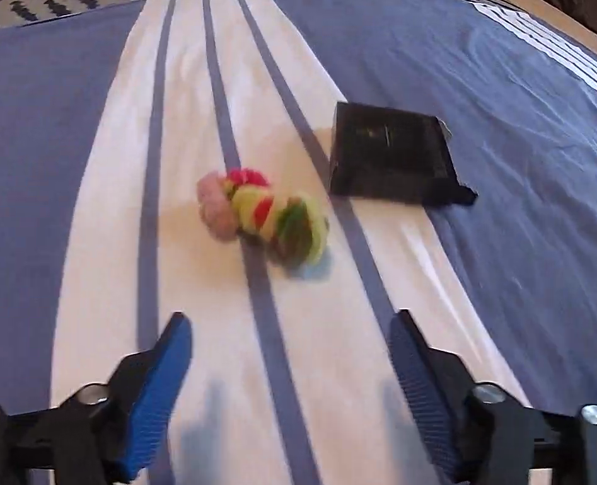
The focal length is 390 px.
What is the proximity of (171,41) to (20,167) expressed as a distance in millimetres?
237

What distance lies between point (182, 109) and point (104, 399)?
255mm

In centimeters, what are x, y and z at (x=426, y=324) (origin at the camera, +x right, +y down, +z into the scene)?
(5.8, 3.8, 16.9)

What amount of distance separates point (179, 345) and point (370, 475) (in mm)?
85

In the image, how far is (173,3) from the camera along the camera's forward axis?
49.0 centimetres

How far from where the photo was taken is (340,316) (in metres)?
0.171

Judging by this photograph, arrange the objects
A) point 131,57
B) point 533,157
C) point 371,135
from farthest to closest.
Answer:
1. point 131,57
2. point 533,157
3. point 371,135

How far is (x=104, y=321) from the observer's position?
0.160m

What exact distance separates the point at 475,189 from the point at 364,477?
18.7cm

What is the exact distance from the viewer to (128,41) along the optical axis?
1.262 ft

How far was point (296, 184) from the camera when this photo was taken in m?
0.227

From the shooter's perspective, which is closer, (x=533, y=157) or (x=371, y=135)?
(x=371, y=135)

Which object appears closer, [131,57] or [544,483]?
[544,483]

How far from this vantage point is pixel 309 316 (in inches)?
6.73

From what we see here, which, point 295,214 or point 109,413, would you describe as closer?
point 109,413

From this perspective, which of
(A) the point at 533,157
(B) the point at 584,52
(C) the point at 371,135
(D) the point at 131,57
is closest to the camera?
(C) the point at 371,135

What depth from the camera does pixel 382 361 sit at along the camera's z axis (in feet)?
0.516

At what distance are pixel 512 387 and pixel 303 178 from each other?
6.38 inches

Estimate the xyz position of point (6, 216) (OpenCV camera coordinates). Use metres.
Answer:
(-0.184, -0.014, 0.195)

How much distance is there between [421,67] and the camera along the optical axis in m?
0.354

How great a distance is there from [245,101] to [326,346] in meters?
0.207

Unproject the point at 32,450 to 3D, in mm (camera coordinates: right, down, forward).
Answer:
(-55, 45, 59)

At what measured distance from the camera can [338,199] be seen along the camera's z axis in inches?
8.53
